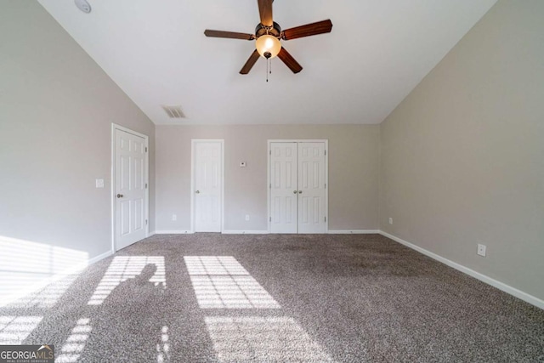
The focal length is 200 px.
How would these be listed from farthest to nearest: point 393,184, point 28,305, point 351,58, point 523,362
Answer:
point 393,184, point 351,58, point 28,305, point 523,362

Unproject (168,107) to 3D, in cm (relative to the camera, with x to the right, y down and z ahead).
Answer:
(-199, -143, 395)

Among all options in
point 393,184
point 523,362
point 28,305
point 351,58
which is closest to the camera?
point 523,362

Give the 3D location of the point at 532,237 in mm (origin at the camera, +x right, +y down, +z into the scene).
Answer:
(2554, 550, 2004)

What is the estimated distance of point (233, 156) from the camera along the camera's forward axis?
4.52 metres

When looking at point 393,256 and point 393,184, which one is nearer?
point 393,256

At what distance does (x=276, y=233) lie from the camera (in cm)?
452

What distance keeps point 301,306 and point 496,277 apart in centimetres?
227

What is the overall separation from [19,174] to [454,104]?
5233 mm

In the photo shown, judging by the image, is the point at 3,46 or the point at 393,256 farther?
the point at 393,256

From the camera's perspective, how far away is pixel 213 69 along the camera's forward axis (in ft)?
10.3

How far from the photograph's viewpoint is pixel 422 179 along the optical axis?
3379 mm

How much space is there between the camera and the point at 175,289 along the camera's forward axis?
218 centimetres

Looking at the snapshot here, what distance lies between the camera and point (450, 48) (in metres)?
2.79

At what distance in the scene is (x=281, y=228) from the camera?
4547 mm

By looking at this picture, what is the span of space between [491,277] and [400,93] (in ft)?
9.73

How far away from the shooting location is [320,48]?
9.26 ft

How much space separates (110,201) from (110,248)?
0.74 metres

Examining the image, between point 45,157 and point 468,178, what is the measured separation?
16.8 feet

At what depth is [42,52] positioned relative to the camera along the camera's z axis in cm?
230

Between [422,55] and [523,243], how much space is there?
2.60 metres

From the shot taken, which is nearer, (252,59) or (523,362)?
(523,362)

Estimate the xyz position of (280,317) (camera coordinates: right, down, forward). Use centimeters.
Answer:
(7, 116, 174)
